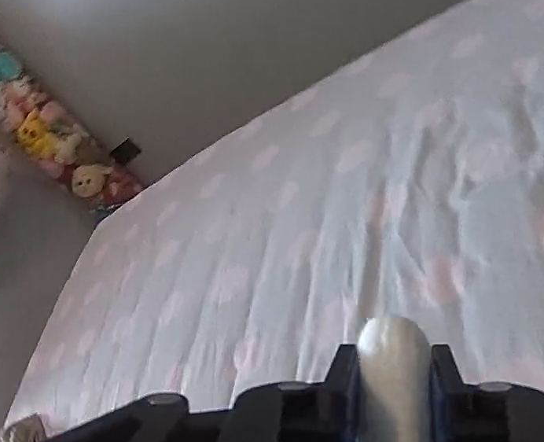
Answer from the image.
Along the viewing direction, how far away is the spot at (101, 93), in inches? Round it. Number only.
97

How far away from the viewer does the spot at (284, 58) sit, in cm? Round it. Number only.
216

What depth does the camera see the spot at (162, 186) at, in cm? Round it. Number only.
158

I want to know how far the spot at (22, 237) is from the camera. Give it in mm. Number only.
2385

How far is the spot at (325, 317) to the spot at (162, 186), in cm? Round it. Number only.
93

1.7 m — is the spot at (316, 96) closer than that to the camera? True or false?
True.

